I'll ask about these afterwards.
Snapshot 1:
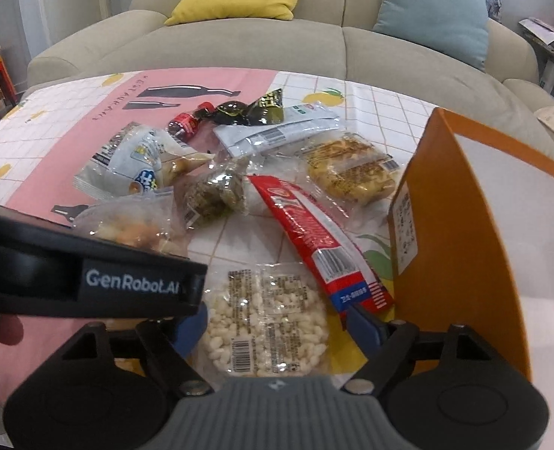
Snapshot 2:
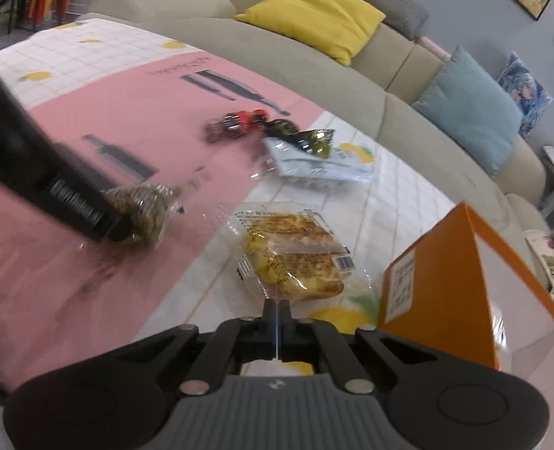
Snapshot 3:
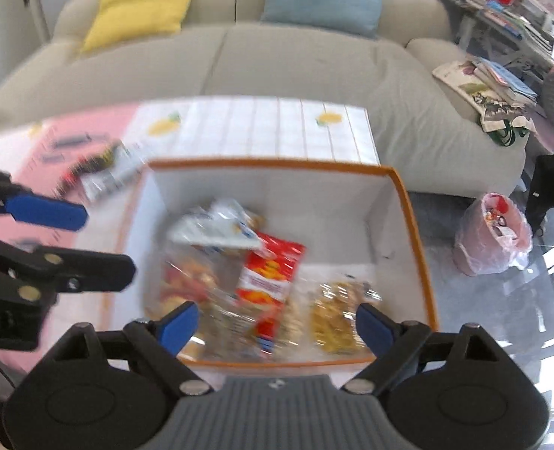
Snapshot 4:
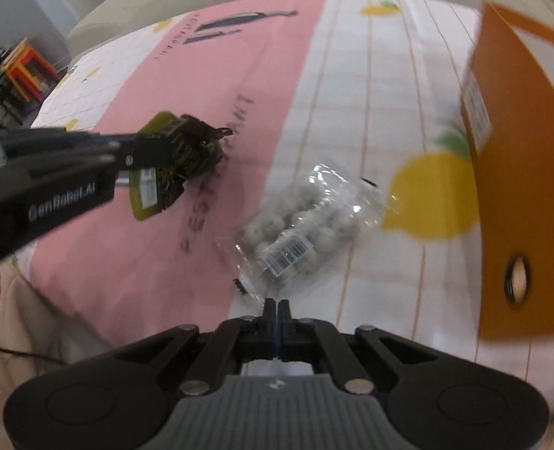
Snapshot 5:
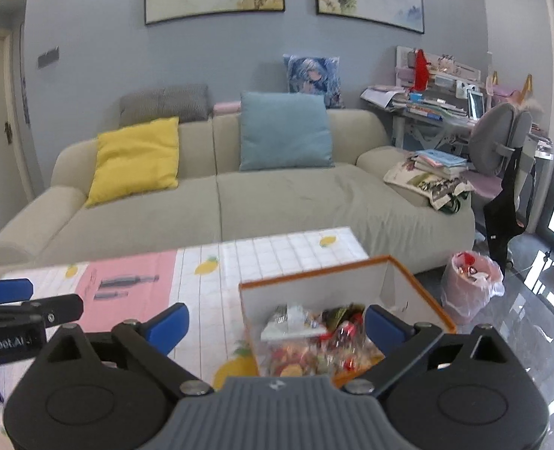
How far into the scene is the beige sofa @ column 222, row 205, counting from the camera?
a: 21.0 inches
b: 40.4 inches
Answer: b
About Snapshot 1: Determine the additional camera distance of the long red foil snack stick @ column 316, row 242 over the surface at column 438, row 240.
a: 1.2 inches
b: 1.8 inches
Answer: b
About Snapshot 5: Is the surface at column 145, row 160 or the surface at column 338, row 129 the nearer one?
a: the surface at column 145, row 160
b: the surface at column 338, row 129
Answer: a
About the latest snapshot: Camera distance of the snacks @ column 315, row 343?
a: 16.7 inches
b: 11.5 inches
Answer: a
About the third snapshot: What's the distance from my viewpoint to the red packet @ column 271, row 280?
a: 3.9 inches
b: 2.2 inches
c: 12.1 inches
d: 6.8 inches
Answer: c
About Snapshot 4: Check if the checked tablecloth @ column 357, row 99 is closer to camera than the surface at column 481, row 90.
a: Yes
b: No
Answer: b
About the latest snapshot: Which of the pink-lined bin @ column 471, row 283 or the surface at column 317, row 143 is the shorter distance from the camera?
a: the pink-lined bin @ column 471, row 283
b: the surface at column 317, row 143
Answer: a
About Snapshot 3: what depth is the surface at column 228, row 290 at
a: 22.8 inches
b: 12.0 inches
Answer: b
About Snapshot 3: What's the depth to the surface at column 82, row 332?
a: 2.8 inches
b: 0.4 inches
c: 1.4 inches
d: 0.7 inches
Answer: a
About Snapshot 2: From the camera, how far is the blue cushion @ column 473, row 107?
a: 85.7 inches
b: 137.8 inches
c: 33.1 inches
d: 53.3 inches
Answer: c
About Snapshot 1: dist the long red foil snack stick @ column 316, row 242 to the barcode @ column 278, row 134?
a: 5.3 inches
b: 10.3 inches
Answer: a
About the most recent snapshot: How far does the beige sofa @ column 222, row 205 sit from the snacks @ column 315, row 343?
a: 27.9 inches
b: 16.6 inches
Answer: a
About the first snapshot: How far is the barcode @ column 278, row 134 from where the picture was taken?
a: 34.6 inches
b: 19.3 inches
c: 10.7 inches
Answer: c
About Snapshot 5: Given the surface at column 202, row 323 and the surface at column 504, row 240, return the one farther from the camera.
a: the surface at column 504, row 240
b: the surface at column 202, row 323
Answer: a
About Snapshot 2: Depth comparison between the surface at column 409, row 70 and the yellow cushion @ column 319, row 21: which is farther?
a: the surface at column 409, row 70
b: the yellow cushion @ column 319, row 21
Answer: a
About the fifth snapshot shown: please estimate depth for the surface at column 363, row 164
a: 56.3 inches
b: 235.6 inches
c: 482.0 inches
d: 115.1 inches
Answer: a
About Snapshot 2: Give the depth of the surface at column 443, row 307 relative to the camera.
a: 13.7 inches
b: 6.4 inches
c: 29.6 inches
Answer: b
